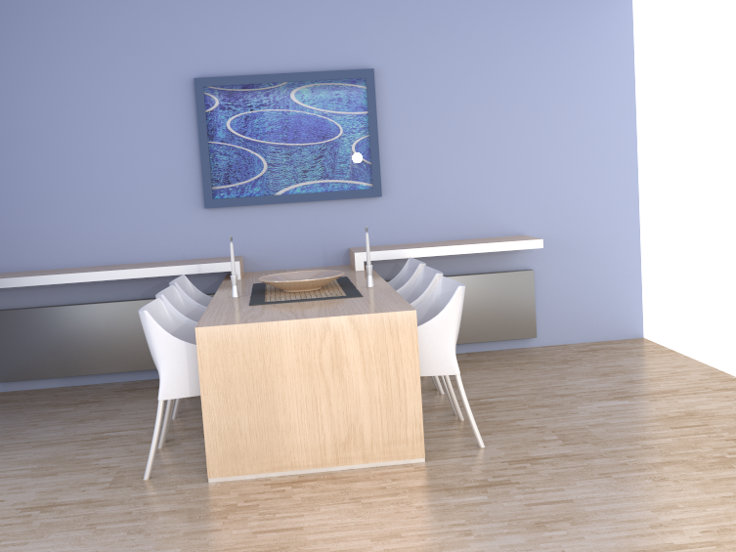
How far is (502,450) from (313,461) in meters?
0.91

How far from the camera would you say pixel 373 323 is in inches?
156

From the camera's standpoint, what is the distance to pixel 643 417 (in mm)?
4526

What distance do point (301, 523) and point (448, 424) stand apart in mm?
1400

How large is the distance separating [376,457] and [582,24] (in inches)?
149

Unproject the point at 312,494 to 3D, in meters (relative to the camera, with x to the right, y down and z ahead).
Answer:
(-0.24, 0.94, 3.72)

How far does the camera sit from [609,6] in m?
6.26

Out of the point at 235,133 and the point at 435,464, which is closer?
the point at 435,464

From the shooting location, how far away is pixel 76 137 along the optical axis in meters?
5.99

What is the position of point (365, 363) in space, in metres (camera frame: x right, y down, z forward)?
(-0.01, 0.40, 3.97)

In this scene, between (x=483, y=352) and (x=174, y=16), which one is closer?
(x=174, y=16)

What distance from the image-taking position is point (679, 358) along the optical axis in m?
5.81

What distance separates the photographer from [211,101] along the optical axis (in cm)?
599

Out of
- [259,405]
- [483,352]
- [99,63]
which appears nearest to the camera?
[259,405]

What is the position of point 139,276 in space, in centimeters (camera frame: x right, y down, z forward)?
(-150, 0, 568)

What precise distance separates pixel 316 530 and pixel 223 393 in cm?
87

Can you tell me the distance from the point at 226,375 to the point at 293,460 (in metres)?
0.50

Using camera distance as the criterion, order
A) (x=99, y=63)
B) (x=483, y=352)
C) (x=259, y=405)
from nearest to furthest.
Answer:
1. (x=259, y=405)
2. (x=99, y=63)
3. (x=483, y=352)

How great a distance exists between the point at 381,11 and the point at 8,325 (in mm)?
3408

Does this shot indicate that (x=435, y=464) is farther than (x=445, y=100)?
No

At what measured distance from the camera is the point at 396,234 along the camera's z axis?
20.6 feet

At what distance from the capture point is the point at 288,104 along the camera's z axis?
6.04 metres

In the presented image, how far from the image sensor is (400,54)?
6.15 meters
